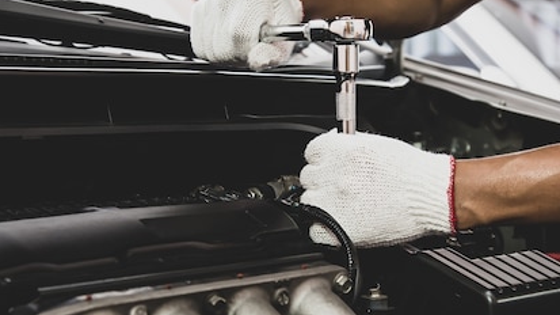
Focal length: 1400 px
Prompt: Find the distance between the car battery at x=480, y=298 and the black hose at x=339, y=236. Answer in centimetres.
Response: 14.5 centimetres

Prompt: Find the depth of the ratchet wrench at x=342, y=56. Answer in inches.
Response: 51.8 inches

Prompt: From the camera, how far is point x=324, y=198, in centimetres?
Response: 133.8 centimetres

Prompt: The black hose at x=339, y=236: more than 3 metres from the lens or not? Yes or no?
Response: no

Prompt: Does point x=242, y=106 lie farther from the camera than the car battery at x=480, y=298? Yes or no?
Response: yes

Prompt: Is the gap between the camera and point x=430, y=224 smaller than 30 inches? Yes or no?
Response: no

